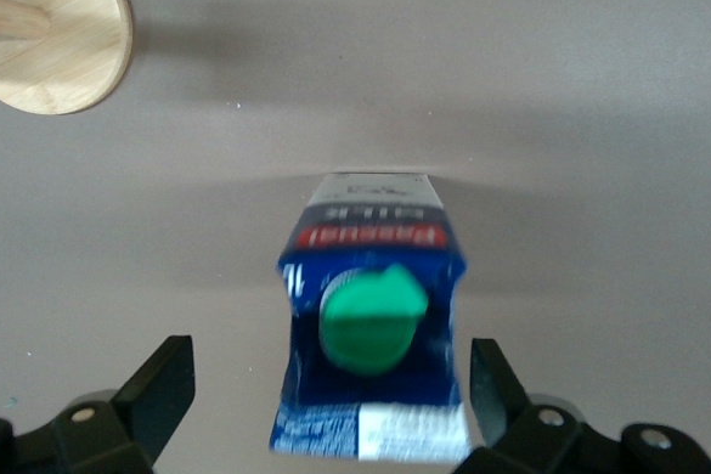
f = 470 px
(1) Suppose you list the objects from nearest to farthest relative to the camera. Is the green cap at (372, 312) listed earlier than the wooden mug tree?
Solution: yes
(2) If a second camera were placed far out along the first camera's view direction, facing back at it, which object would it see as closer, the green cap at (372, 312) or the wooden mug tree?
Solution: the wooden mug tree
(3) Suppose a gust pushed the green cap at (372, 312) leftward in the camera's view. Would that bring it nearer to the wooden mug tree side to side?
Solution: yes
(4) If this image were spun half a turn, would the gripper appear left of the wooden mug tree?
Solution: yes
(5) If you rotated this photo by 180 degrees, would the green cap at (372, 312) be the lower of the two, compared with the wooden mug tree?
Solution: no
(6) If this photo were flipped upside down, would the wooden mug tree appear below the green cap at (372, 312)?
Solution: yes
